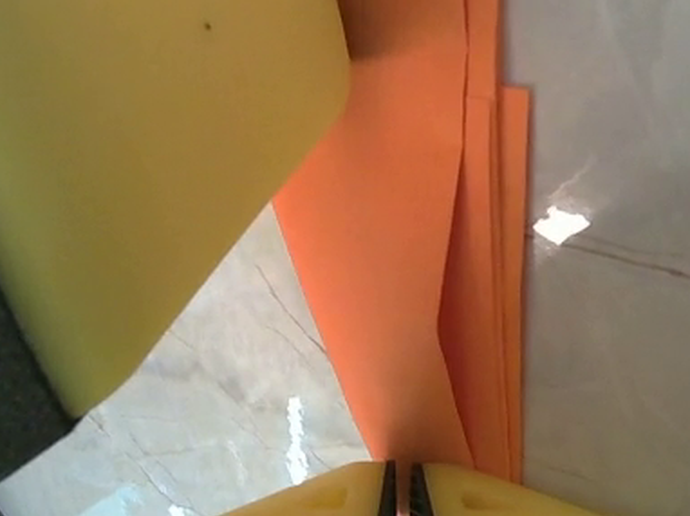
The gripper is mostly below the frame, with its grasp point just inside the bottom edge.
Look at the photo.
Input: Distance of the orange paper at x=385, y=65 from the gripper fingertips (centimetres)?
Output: 5.6 centimetres.
